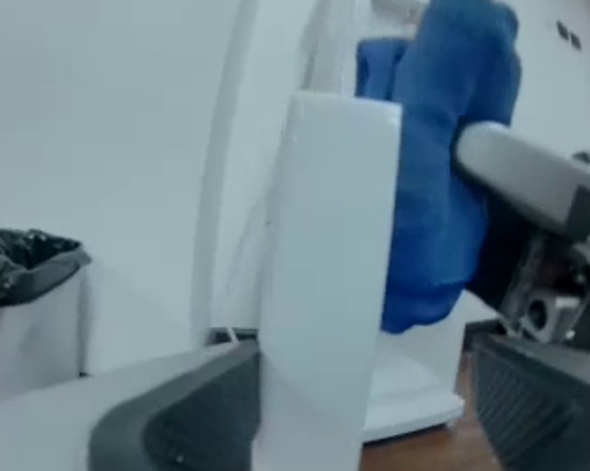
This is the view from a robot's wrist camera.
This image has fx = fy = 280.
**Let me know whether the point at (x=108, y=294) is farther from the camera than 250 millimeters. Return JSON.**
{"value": true}

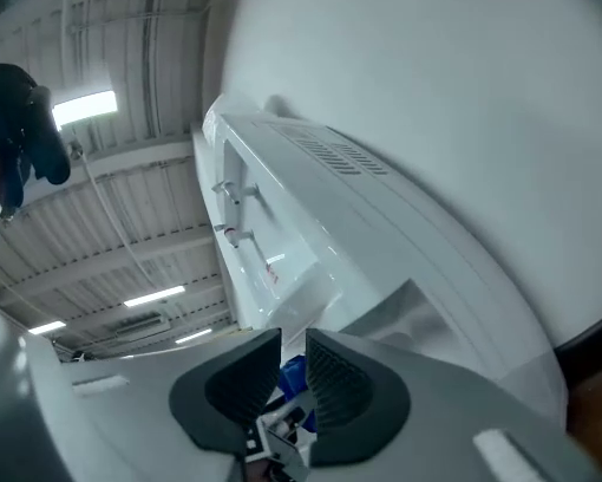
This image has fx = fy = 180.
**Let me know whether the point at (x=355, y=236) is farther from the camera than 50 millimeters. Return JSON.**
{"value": true}

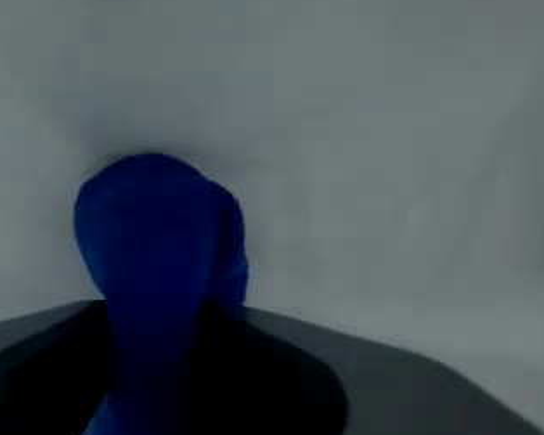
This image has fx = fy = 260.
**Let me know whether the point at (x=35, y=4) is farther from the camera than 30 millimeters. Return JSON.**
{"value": true}

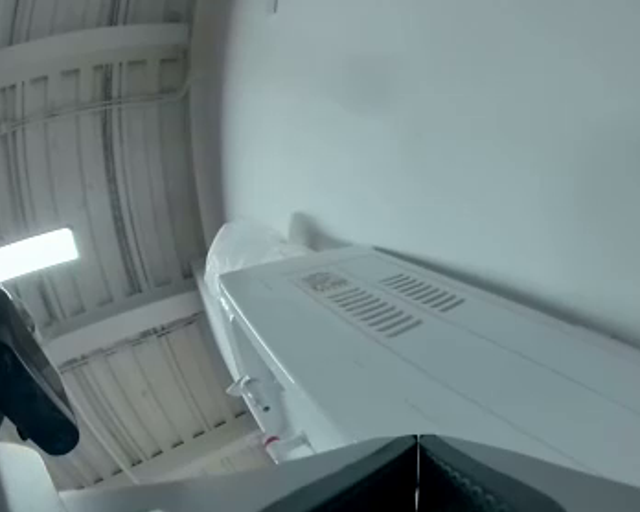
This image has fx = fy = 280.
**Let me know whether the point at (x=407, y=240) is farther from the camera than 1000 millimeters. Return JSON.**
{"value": false}

